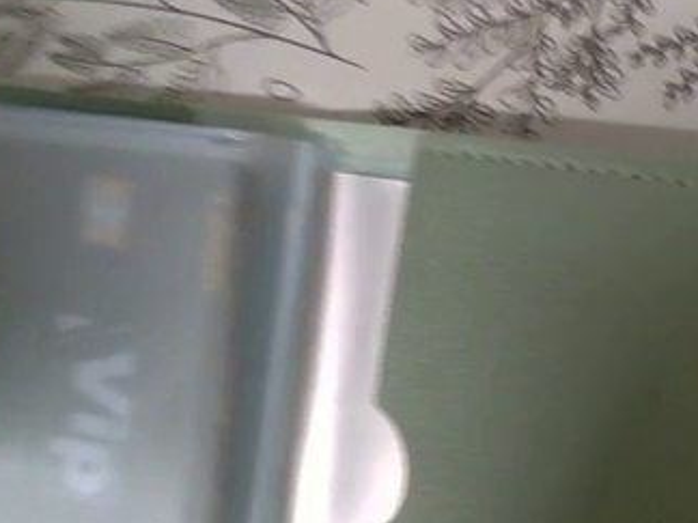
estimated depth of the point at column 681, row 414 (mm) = 109
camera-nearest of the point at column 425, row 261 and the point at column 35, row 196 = point at column 425, row 261
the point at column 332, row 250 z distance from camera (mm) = 139
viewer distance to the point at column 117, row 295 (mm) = 144
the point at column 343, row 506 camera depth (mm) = 137
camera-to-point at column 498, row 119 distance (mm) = 127
